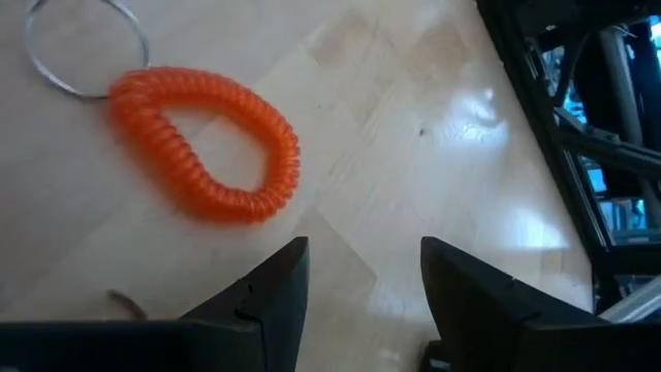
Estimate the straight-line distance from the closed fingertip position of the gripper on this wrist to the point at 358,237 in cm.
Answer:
3.6

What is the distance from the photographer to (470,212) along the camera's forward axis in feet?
0.741

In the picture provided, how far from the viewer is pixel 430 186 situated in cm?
19.4

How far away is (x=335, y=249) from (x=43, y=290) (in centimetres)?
9.0

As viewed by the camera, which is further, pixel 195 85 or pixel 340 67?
pixel 340 67

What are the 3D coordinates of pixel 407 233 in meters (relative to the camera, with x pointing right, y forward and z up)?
(0.038, 0.171, -0.023)

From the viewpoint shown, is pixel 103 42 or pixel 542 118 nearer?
pixel 103 42

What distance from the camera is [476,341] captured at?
2.88 inches

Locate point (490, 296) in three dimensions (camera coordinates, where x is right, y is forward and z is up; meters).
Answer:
(0.032, 0.067, -0.022)

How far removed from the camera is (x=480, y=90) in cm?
27.8

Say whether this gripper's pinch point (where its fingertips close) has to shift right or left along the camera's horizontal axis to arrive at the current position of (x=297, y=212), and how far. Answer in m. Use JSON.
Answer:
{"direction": "left", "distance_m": 0.023}

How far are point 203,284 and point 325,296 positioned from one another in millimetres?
48

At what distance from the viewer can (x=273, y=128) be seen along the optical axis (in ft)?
0.385

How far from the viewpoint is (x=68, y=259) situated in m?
0.077

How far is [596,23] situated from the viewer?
0.294 metres

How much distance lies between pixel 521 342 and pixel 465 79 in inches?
9.46

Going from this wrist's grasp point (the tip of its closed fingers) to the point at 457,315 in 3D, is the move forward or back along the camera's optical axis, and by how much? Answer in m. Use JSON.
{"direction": "back", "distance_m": 0.028}

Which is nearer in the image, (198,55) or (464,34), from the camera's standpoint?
(198,55)

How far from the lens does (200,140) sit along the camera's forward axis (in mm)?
104

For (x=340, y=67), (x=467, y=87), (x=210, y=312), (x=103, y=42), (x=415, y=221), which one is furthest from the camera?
(x=467, y=87)

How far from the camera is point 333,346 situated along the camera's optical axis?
0.413 feet

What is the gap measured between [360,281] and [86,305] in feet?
0.315

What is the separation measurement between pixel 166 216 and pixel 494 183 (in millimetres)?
244

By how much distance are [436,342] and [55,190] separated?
0.168 m

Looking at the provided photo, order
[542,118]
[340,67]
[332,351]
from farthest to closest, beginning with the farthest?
1. [542,118]
2. [340,67]
3. [332,351]

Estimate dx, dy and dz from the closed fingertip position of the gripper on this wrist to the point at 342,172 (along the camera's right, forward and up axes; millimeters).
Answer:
(-6, 36, 26)

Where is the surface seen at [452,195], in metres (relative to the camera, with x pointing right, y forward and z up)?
(0.076, 0.212, -0.004)
